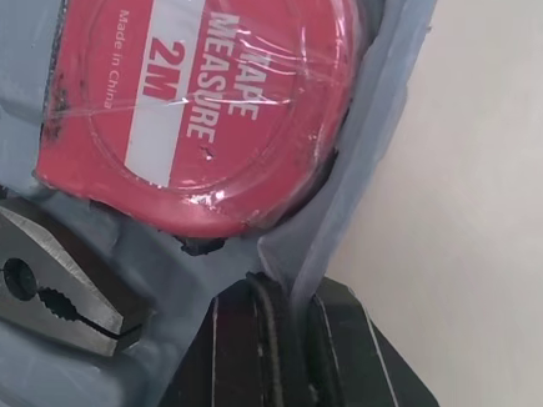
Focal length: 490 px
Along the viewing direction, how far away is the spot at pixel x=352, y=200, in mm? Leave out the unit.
85
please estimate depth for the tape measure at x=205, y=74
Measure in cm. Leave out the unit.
7.9
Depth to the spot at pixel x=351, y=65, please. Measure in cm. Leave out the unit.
7.8
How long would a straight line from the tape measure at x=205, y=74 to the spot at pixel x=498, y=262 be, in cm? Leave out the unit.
6.7
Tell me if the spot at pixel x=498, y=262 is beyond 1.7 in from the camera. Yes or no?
Yes.
